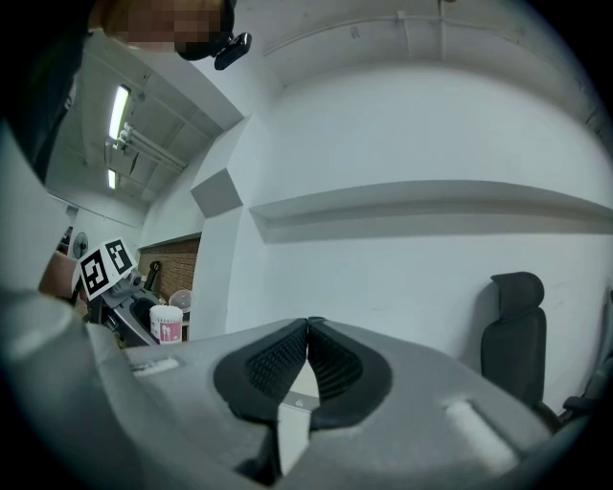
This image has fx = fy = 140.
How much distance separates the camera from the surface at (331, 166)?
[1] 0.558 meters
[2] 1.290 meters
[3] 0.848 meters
[1]
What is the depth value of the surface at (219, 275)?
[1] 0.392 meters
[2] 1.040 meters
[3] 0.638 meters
[3]
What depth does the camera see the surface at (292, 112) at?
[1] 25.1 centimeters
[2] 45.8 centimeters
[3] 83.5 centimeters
[3]
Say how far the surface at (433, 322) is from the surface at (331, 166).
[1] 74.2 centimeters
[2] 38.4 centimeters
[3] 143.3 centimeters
[1]
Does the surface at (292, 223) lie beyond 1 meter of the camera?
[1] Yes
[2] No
[2]
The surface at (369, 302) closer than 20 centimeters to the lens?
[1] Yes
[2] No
[2]
